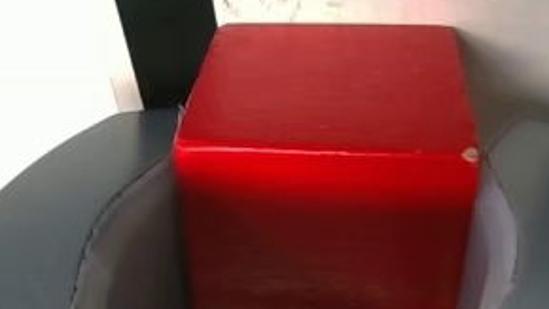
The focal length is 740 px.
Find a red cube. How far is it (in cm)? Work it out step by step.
Location: (326, 141)
Edges: (180, 192), (474, 192)
Size in the image = 474 - 180 = 294 px
True size ≈ 3.9 cm
Depth = focal length * true size / size in the image = 740 * 3.9 / 294 = 9.8 cm
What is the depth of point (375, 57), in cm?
11.5
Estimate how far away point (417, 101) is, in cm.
10.3
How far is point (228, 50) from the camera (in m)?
0.122
